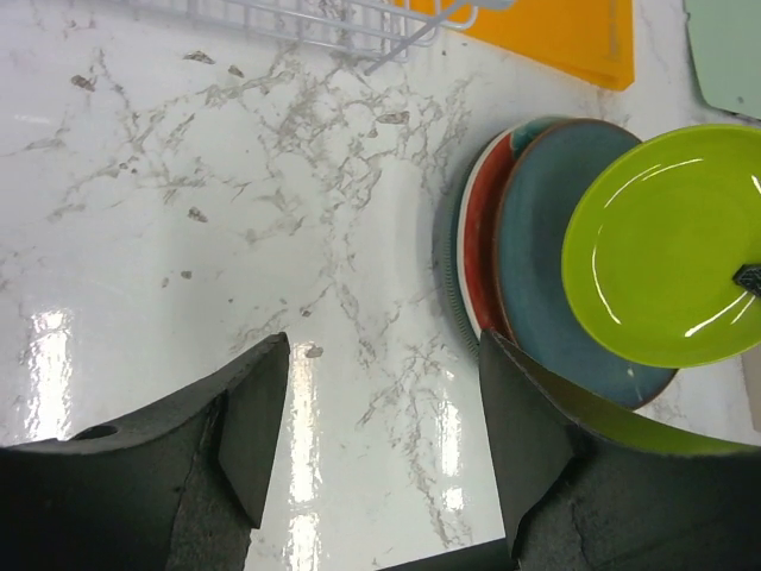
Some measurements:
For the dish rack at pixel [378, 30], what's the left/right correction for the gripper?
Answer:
Left: 0.4 cm
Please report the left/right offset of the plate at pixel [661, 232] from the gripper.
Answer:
Right: 17.4 cm
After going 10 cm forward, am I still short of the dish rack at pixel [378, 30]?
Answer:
Yes
